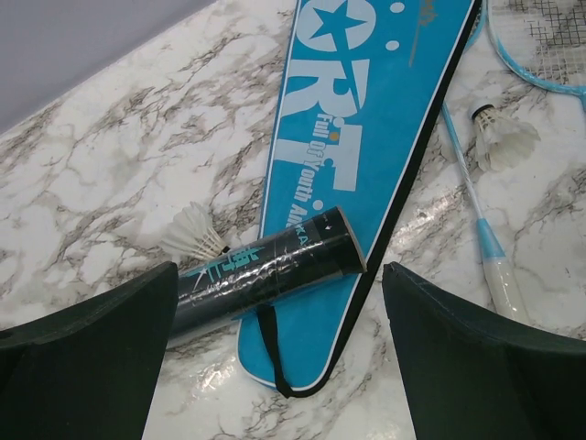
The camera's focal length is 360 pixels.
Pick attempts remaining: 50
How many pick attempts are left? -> 50 pick attempts
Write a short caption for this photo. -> Badminton gear is spread out on a marble-patterned surface in front of a gripper.
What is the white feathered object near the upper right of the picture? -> It is a shuttlecock with a dark band at its base.
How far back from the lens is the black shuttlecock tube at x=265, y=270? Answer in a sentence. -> From the lens, the black shuttlecock tube at x=265, y=270 is about 32.4 centimetres away.
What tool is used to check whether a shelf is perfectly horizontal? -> A spirit level
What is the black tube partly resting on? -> The black tube is partly resting on the blue racket bag.
